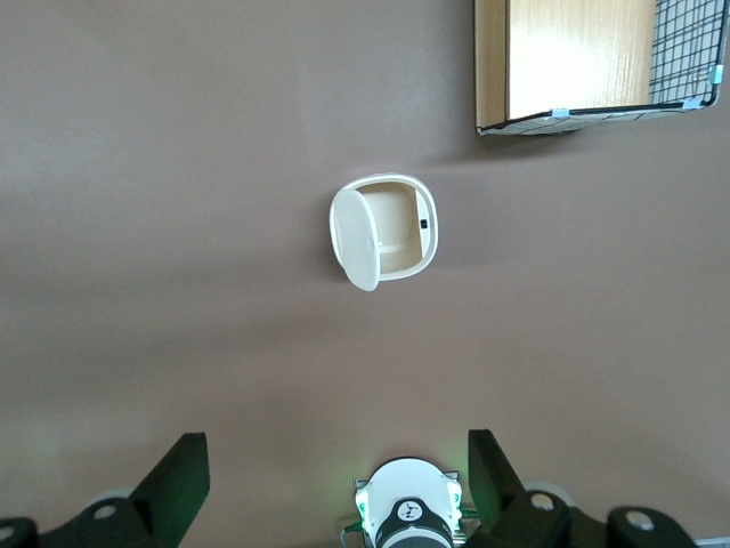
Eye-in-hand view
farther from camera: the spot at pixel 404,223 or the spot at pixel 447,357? the spot at pixel 447,357
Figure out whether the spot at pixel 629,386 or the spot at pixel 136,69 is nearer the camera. the spot at pixel 136,69
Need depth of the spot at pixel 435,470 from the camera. 770 millimeters
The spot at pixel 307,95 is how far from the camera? 637 millimeters
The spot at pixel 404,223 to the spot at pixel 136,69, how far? 446 millimeters
